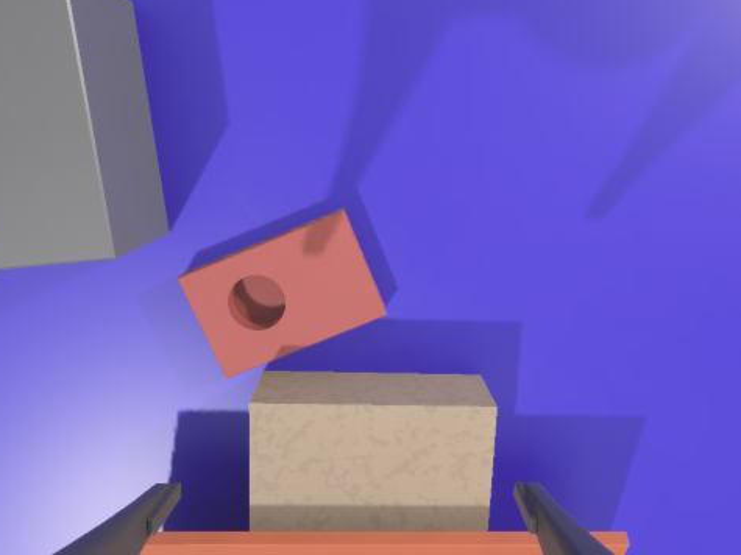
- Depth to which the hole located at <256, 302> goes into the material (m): 0.009
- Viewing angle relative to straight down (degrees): 12
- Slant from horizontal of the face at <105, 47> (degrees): 90
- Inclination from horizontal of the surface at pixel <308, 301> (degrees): 0
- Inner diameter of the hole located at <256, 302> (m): 0.020
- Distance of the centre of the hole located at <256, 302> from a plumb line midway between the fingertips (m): 0.045
